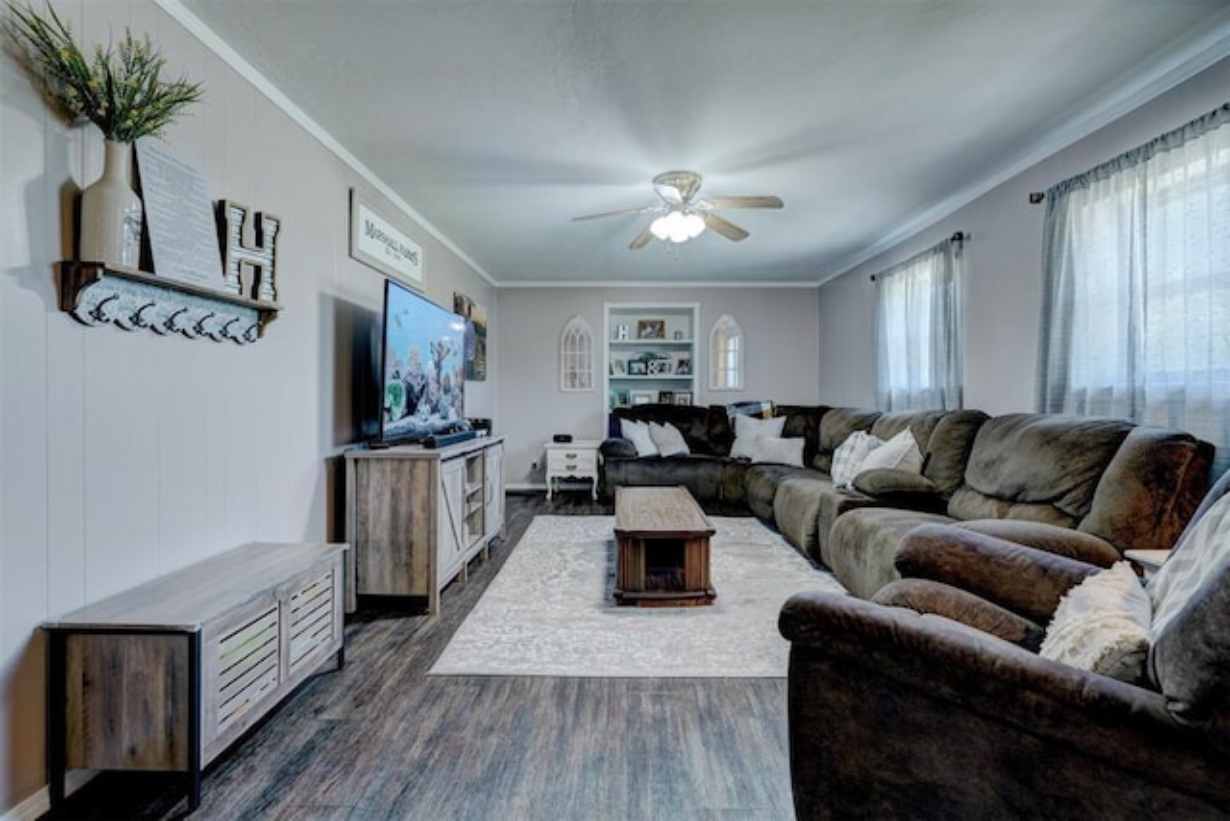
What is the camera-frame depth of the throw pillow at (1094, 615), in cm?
117.7
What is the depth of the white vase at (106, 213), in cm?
166.7
